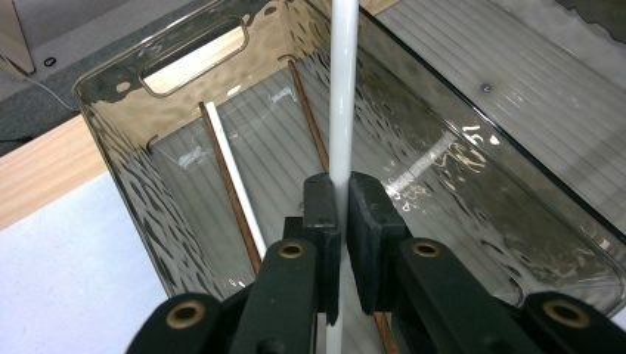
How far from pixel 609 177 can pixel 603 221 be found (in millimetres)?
114

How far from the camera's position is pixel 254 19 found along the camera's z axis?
9.50 inches

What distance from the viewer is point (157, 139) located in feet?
0.861

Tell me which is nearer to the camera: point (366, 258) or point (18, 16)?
point (366, 258)

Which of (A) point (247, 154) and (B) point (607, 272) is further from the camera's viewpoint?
(A) point (247, 154)

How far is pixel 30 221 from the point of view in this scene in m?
0.246

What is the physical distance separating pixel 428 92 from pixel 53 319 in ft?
0.910

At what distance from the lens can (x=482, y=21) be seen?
27.5cm

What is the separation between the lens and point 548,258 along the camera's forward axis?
0.505ft

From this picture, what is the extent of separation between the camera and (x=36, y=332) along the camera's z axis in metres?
0.212

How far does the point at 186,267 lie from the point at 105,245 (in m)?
0.098

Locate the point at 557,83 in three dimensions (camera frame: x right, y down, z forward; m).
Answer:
(0.187, -0.072, 0.242)

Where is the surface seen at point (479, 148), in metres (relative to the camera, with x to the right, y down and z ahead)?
(0.080, -0.014, 0.154)

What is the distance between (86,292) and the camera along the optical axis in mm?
219

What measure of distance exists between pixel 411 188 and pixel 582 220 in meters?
0.101

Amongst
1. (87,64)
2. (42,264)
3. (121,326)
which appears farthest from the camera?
(87,64)

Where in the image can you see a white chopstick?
[343, 89]

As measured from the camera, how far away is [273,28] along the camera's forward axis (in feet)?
0.838
